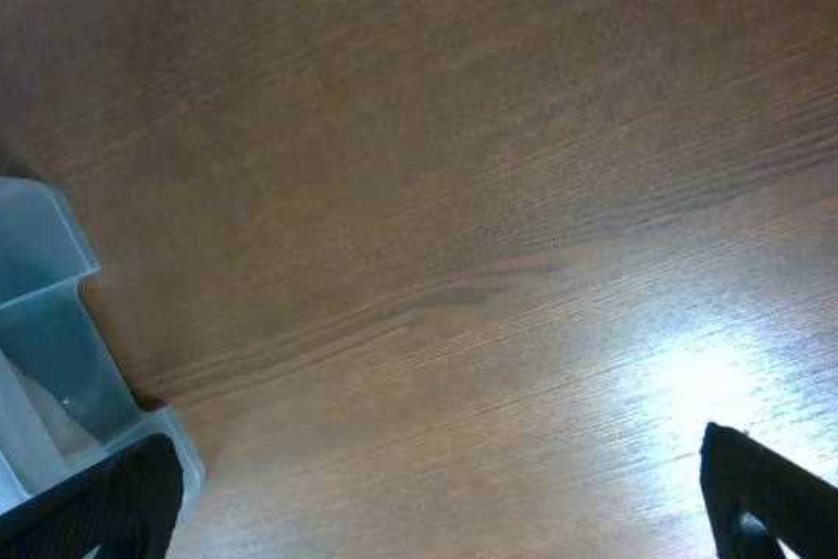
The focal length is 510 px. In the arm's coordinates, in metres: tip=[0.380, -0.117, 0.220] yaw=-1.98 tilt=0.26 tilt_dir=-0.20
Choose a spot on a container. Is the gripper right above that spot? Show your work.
Container: at (31, 364)
Going straight down, the gripper lands at: (440, 270)
Error right in the image ≈ -0.227 m
Error up in the image ≈ -0.046 m
Image right, in the arm's axes = (cos(yaw), sin(yaw)) = (cos(-1.98), sin(-1.98)) = (-0.398, -0.917)
Image up, in the arm's axes = (-sin(yaw), cos(yaw)) = (0.917, -0.398)
Move = error right × image right + error up × image up = -0.227 × (-0.398, -0.917) + (-0.046) × (0.917, -0.398) = (0.048, 0.226) m
New position = tip + move = (0.380, -0.117) + (0.048, 0.226) = (0.428, 0.109) m
Distance to move = √(0.048² + 0.226²) = 0.231 m
Lined up (within 0.02 m)? 0.231 ≥ 0.02, so no
